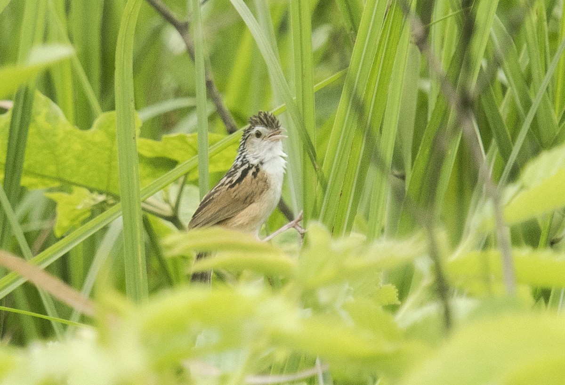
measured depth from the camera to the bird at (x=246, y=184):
57.6 centimeters
